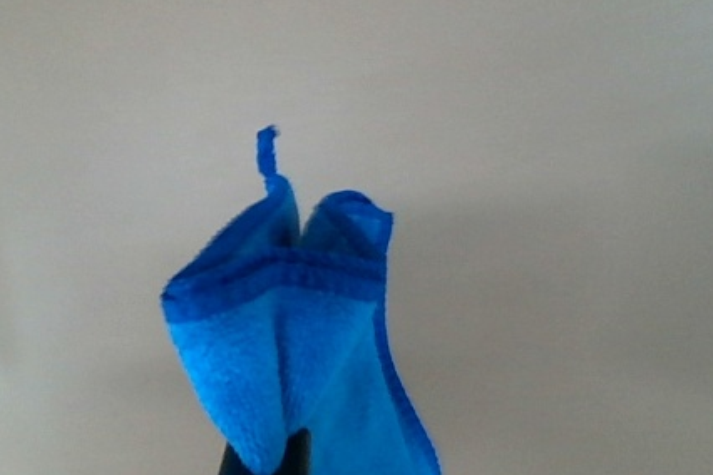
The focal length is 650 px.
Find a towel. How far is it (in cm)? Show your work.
Location: (276, 311)
Edge pixels: (180, 355), (384, 317)
Size in the image = sqrt((384 - 180)^2 + (355 - 317)^2) = 208 px
Actual size: about 4.9 cm
Distance from the camera = focal length * actual size / size in the image = 650 * 4.9 / 208 = 15.3 cm
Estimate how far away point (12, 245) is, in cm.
71.0
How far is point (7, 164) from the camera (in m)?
0.693
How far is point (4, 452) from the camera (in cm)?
78.0
